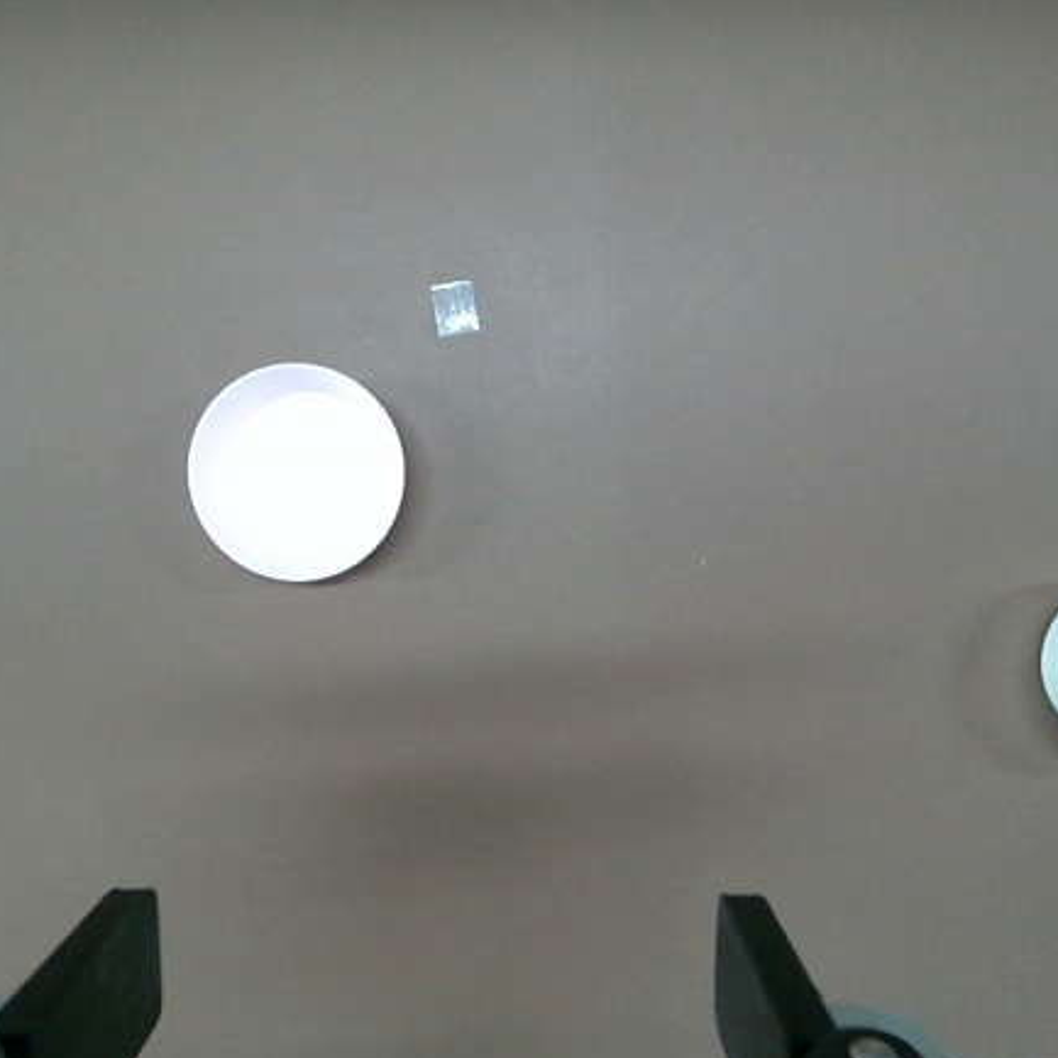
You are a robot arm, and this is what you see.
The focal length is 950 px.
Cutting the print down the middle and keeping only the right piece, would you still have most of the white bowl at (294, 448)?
no
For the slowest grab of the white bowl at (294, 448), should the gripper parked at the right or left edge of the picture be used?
right
